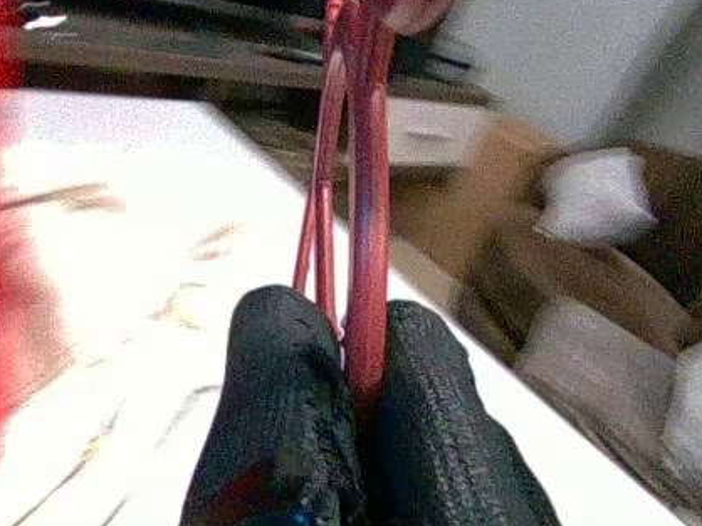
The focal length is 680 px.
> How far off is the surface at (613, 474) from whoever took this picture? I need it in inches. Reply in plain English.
The surface at (613, 474) sits about 21.9 inches away.
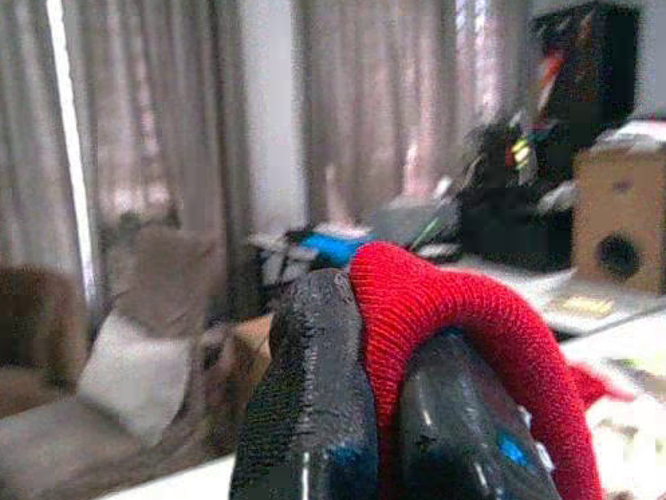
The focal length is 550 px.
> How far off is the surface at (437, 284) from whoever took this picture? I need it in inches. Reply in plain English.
The surface at (437, 284) sits about 2.9 inches away.
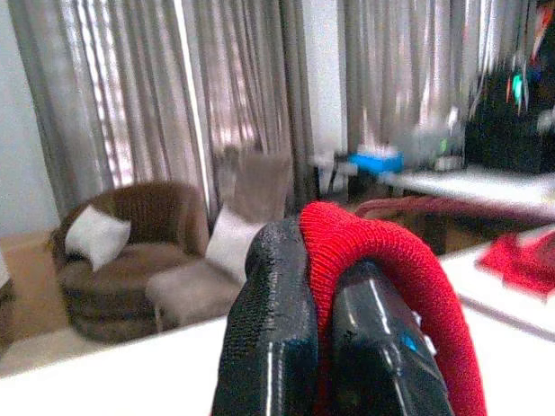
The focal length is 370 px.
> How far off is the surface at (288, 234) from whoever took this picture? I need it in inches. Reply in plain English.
The surface at (288, 234) sits about 3.1 inches away.
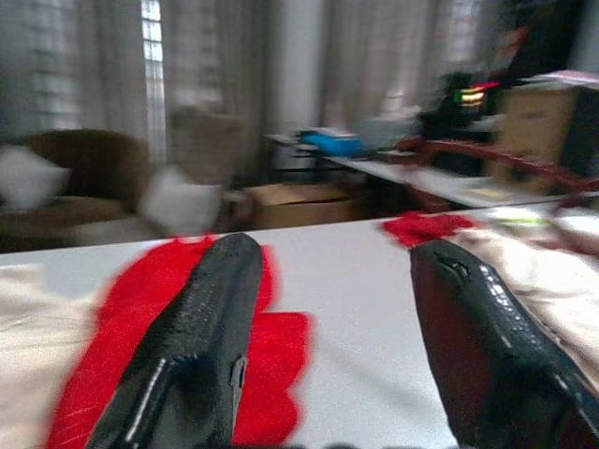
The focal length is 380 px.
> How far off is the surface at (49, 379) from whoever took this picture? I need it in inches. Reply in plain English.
The surface at (49, 379) sits about 12.1 inches away.
